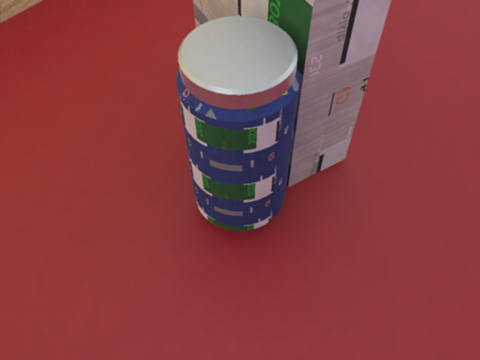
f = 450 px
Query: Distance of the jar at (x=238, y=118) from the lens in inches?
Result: 10.1 inches
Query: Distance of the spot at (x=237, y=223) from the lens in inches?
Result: 13.7 inches
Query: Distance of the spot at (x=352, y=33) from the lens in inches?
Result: 11.1 inches
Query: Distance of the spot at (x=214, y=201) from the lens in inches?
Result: 13.1 inches
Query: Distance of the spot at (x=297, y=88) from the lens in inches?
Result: 10.7 inches
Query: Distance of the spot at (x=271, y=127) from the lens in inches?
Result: 10.6 inches
